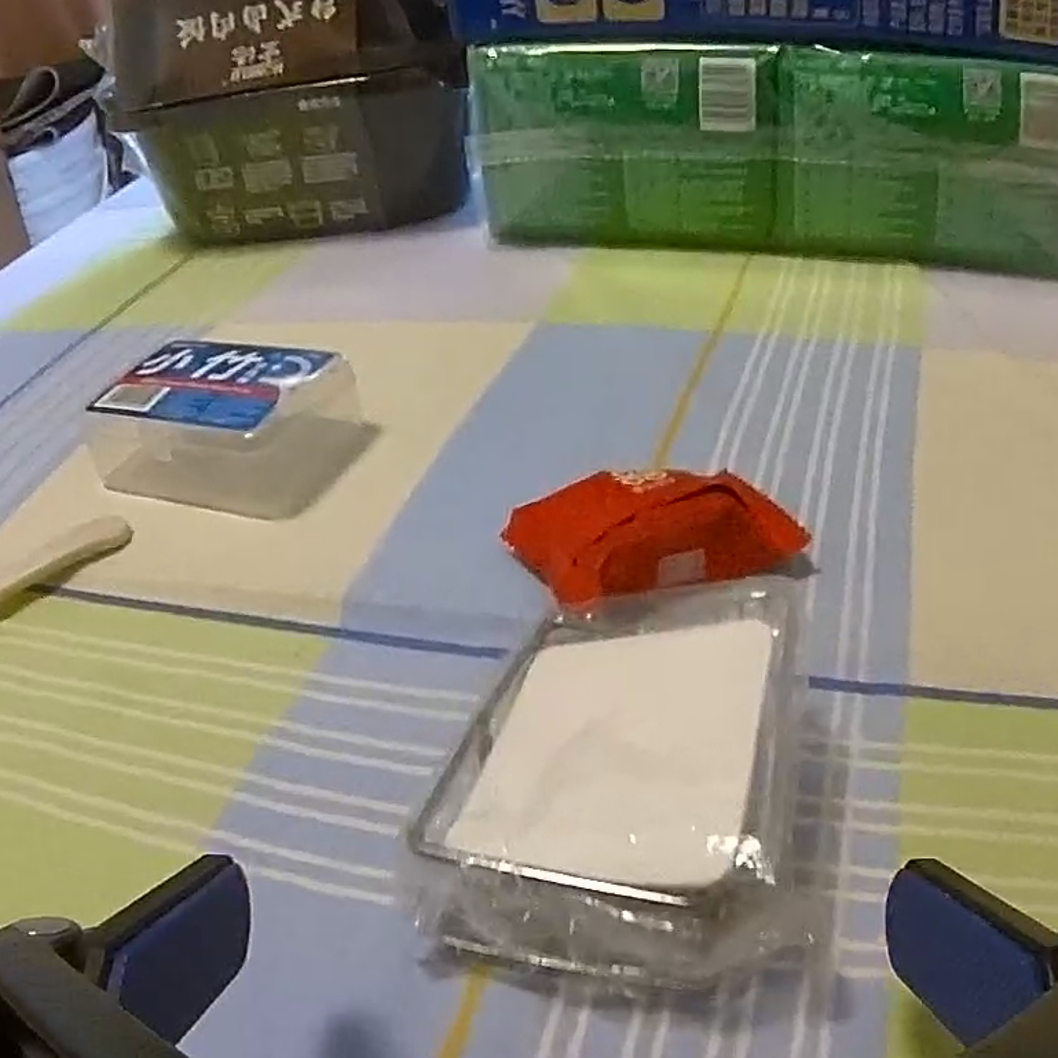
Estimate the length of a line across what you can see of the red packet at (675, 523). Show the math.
Real size ≈ 6.9 cm
Endpoints: (512, 551), (780, 506)
Size in the image = √((780 - 512)² + (551 - 506)²) = 272 px
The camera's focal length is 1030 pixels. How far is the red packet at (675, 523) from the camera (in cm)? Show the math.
Distance from the camera = focal length × real size / size in the image = 1030 × 6.9 / 272 = 26.1 cm
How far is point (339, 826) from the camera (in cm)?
21.0
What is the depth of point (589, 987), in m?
0.177
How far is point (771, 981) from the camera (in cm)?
17.4
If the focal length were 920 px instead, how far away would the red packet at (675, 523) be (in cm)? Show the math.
Distance from the camera = focal length × real size / size in the image = 920 × 6.9 / 272 = 23.3 cm
